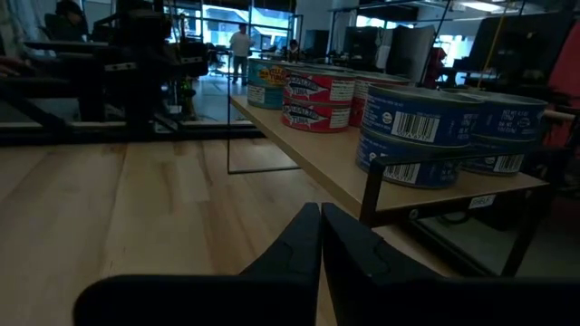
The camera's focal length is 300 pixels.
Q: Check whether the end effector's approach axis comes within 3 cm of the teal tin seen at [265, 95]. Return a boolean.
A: false
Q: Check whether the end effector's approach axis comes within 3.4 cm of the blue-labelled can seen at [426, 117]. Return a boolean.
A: false
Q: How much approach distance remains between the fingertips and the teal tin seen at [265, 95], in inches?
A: 13.2 in
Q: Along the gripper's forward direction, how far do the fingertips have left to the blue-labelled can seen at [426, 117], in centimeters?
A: 10.1 cm
